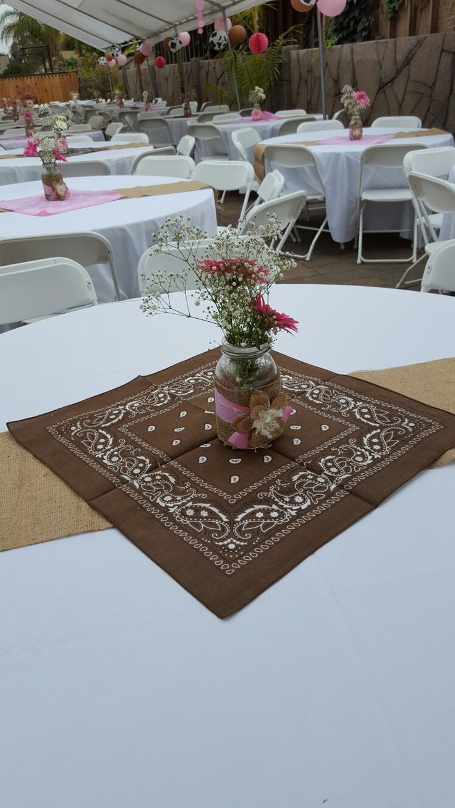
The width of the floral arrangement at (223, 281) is 19.8 cm.
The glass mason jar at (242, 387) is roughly 7.9 cm across.
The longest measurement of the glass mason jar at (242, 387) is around 13.1 cm.
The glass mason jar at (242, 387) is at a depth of 116.0 cm.
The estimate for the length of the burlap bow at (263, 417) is 8.0 cm.
